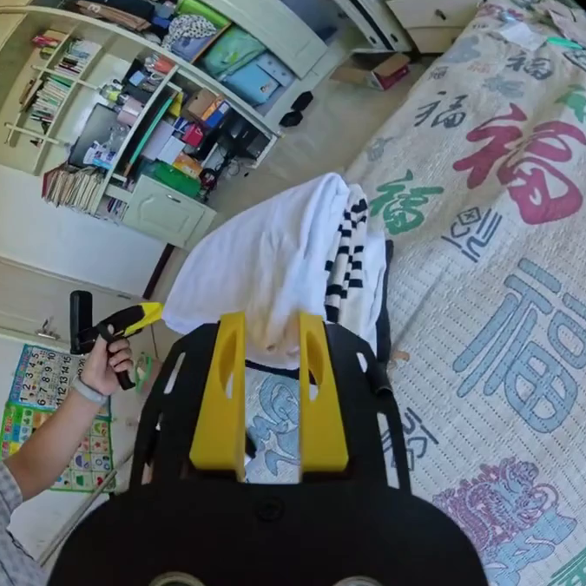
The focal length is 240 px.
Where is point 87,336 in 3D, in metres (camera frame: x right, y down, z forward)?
(-0.331, 0.062, 0.303)

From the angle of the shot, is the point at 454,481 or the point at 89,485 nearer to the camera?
the point at 454,481

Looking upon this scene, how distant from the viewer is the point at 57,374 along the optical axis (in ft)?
3.225

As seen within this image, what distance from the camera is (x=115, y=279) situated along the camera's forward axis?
1947 millimetres

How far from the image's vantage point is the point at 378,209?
1.041ft

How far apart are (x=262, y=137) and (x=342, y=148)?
0.659m

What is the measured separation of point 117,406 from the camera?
114.8cm

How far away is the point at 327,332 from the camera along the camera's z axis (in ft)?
0.341

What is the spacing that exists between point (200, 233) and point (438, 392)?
176.2 cm

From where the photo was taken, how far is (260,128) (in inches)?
54.94

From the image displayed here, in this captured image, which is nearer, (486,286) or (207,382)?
(207,382)

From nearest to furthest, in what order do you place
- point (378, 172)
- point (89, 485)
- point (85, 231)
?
point (378, 172) → point (89, 485) → point (85, 231)

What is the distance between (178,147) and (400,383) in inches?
73.60

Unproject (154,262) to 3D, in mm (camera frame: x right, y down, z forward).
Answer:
(-1317, -317, 2101)

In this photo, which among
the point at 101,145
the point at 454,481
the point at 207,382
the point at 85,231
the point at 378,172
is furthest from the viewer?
the point at 85,231

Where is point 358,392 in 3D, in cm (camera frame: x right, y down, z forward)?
(2.2, 3.3, 7.6)

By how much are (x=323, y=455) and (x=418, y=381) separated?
0.197m

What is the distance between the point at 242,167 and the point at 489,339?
71.34 inches

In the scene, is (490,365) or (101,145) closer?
(490,365)

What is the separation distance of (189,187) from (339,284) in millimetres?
1737

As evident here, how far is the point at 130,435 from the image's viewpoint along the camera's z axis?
1049 mm

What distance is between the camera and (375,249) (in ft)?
0.760

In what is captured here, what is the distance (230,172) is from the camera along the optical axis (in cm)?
173.4
